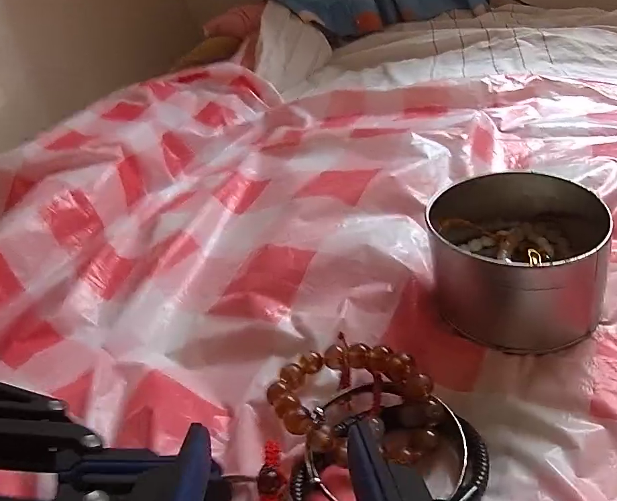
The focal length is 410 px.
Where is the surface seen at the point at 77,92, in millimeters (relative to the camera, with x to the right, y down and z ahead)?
(-553, -424, 861)

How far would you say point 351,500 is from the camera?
130mm

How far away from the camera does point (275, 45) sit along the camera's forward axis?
2.494 feet

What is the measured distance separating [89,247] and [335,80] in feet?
1.890

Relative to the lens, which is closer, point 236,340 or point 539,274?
point 539,274

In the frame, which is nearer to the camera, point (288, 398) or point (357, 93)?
point (288, 398)

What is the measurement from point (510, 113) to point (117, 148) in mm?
437

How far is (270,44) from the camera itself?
0.746 metres

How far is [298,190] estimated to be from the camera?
1.065ft

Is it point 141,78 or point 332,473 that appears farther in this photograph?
point 141,78

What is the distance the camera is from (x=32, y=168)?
0.391 meters

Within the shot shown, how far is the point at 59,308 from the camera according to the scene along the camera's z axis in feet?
1.024

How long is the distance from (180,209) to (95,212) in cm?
9.1

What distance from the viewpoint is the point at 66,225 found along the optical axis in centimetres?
35.6

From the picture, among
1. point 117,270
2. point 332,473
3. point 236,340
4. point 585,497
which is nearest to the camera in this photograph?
point 585,497

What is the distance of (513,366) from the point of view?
16.8cm

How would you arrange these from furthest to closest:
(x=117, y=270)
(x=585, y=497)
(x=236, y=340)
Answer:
(x=117, y=270) > (x=236, y=340) > (x=585, y=497)

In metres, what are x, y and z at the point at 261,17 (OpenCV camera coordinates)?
(-0.094, -0.539, 0.830)

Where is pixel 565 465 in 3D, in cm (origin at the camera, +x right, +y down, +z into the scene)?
(9.9, 7.4, 11.8)

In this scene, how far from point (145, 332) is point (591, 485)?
251 mm

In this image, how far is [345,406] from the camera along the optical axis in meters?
0.169

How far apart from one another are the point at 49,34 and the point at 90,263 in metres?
0.827

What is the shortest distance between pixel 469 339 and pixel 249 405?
0.111 m
